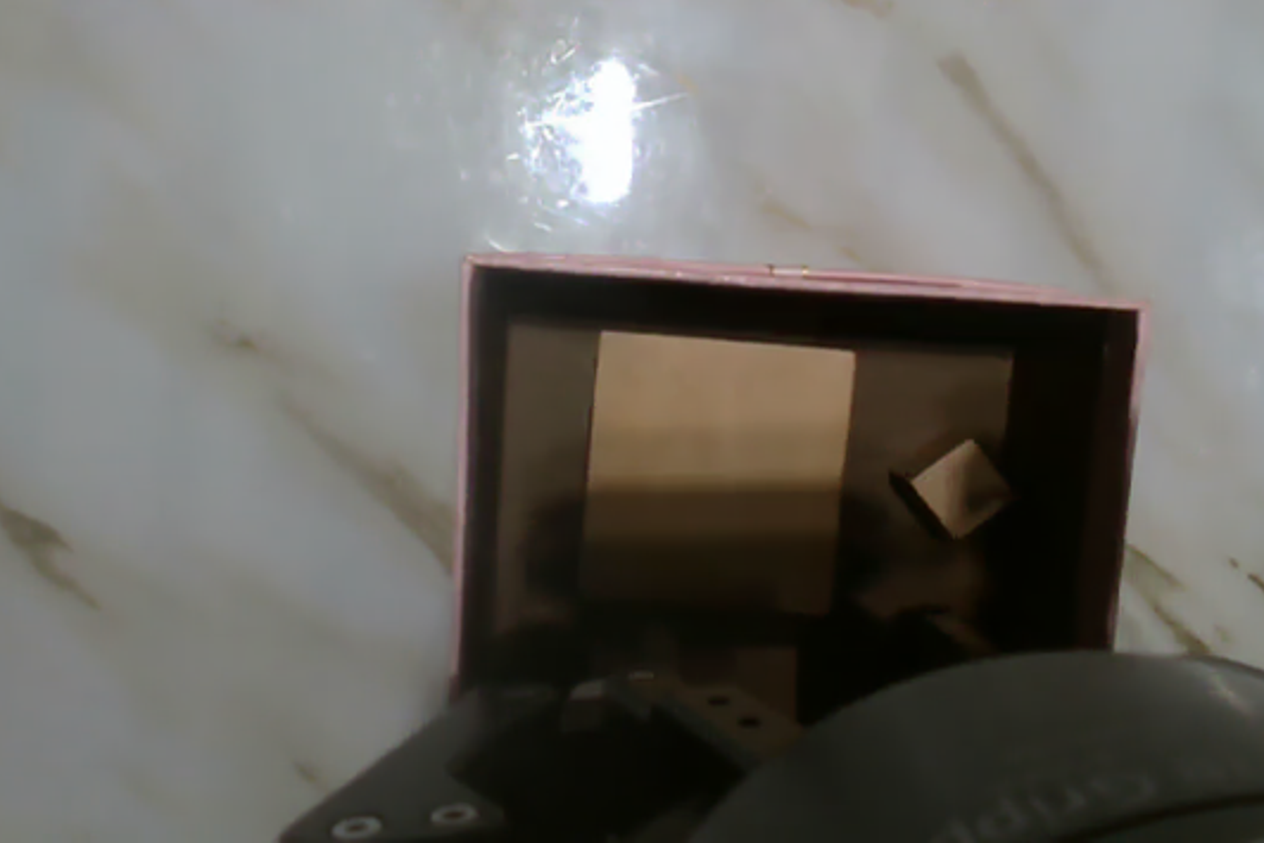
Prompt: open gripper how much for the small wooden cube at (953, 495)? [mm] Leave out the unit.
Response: 25

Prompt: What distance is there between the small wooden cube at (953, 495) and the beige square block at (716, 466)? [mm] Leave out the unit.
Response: 93

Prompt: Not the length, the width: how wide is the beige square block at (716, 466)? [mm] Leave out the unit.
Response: 56

